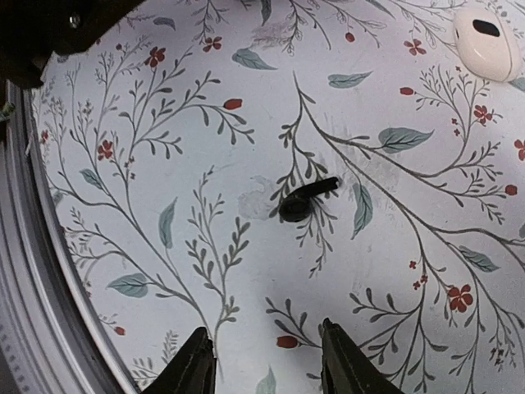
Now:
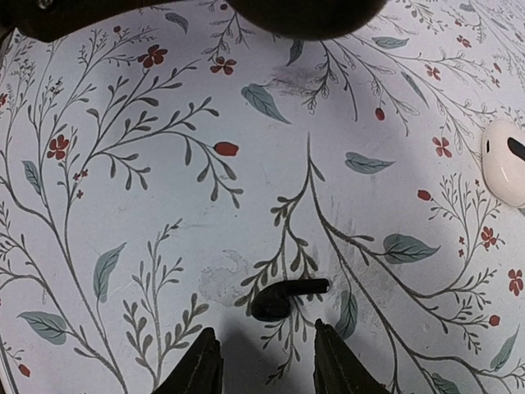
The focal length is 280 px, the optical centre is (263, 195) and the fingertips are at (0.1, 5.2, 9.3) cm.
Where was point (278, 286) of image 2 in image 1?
[298, 191]
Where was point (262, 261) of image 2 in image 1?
[281, 177]
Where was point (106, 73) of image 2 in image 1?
[123, 83]
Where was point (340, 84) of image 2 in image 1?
[310, 24]
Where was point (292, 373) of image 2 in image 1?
[329, 263]
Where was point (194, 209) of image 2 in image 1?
[221, 155]
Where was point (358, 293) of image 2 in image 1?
[367, 183]
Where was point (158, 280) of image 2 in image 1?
[208, 216]
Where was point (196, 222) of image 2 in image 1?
[225, 163]
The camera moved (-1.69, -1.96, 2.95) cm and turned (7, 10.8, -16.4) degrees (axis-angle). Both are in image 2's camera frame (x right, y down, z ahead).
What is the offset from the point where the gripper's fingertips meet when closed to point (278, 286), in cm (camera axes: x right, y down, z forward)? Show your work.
Match in image 1: (298, 191)
Lens distortion: small
With the camera's turn undone = (298, 191) rotated by (-7, -10.8, 16.4) degrees = (241, 227)
Shift in y = 227 − 286 = -59 px
Pixels from centre = 227 − 195 = 32 px
Depth = (focal length × move down − pixels from centre × move ahead) / shift = (280 × (-1.96) − 32 × 2.95) / (-59) = (-548.8 − 94.4) / (-59) = -643.2 / (-59) = 10.9 cm
Right of the camera ≈ 0.6 cm
Down from the camera ≈ 3.7 cm
From the fingertips = (right, down, depth) − fingertips = (0.6, 3.7, 10.9) − (0.1, 5.2, 9.3) = (0.5, -1.5, 1.6) cm
Between the fingers? no
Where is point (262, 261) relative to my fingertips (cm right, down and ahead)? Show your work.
Match in image 1: (281, 177)
Lens distortion: small
With the camera's turn undone = (281, 177) rotated by (-7, -10.8, 16.4) degrees = (228, 209)
Shift in y = 209 − 261 = -52 px
Pixels from centre = 209 − 195 = 14 px
Depth = (focal length × move down − pixels from centre × move ahead) / shift = (280 × (-1.96) − 14 × 2.95) / (-52) = (-548.8 − 41.3) / (-52) = -590.1 / (-52) = 11.3 cm
Right of the camera = (x − centre x) × depth / focal length = (262 − 263) × 11.3 / 280 = 0.0 cm
Down from the camera = (y − centre y) × depth / focal length = (261 − 195) × 11.3 / 280 = 2.7 cm
From the fingertips = (right, down, depth) − fingertips = (0.0, 2.7, 11.3) − (0.1, 5.2, 9.3) = (-0.1, -2.5, 2.0) cm
Between the fingers? no
